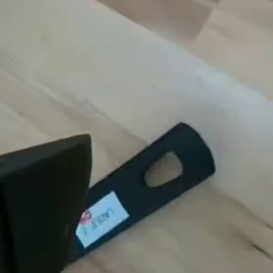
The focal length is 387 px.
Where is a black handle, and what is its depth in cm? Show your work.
Pixel: (141, 195)
Edge pixels: (116, 169), (146, 216)
Span in the image = √((146 - 116)² + (216 - 169)²) = 56 px
True span ≈ 2.3 cm
Depth = focal length · true span / span in the image = 387 · 2.3 / 56 = 15.9 cm
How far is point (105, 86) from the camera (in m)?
0.180
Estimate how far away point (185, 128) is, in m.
0.162
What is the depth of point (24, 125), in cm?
18.4
